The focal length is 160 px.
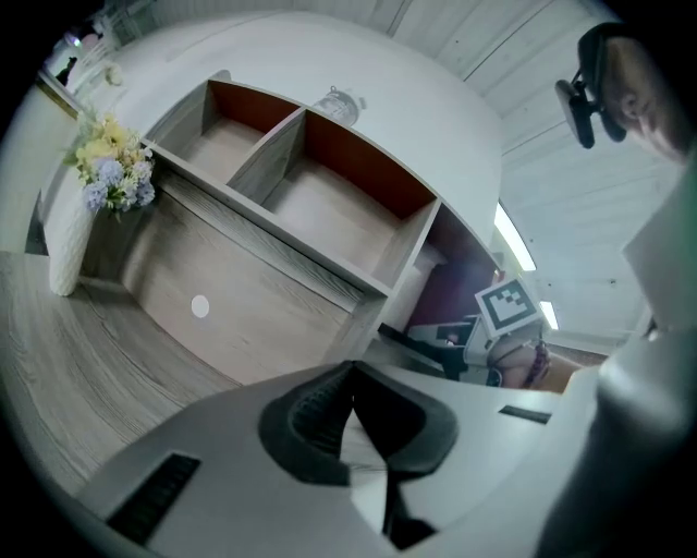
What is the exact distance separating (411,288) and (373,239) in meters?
0.155

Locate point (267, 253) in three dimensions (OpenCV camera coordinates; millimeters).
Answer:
(-164, -53, 308)

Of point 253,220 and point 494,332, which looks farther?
point 253,220

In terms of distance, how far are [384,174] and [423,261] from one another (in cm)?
23.2

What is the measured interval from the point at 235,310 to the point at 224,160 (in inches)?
13.93

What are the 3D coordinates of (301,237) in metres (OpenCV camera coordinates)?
(-0.064, -0.057, 0.211)

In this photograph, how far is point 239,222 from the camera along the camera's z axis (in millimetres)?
290

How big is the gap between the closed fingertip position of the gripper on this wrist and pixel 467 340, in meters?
0.148

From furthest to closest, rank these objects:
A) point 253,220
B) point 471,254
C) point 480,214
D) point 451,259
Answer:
1. point 480,214
2. point 451,259
3. point 471,254
4. point 253,220

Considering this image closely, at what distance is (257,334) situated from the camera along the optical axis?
0.310 m

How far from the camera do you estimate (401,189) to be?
0.302 meters

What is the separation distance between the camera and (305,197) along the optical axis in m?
0.341

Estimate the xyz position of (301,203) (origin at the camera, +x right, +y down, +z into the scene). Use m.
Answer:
(-0.107, -0.170, 0.338)

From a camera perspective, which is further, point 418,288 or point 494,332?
point 418,288

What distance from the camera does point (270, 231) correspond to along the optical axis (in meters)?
0.281

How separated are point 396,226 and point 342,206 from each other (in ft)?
0.469

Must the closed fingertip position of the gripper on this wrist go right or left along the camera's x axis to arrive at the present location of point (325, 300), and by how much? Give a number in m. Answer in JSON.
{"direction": "left", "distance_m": 0.059}

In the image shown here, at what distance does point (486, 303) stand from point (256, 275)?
1.265 feet

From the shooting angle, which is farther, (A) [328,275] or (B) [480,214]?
(B) [480,214]

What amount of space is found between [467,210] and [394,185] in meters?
0.350

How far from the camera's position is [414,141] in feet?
1.369

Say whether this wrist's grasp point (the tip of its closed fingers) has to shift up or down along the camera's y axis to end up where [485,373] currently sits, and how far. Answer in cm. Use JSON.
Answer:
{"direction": "down", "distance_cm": 5.4}

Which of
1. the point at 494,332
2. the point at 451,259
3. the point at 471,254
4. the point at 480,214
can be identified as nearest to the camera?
the point at 494,332

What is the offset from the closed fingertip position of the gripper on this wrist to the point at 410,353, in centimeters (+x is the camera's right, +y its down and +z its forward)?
(9.1, 6.8, 13.8)

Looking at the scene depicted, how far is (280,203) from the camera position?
0.328 meters

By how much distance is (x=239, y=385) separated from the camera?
0.291 m

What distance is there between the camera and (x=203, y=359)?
0.278 meters
